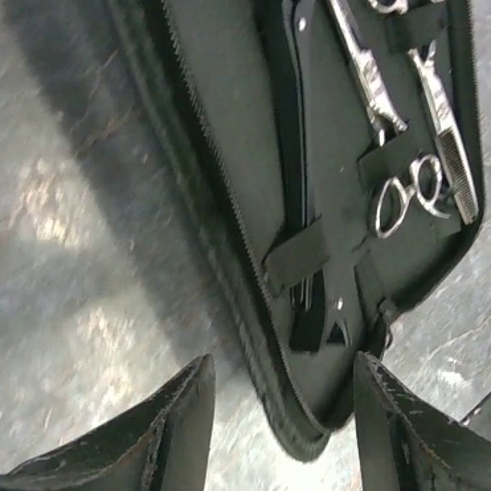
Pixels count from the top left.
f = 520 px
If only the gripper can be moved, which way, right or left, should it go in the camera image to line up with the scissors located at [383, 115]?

right

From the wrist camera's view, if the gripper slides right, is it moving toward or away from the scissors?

toward

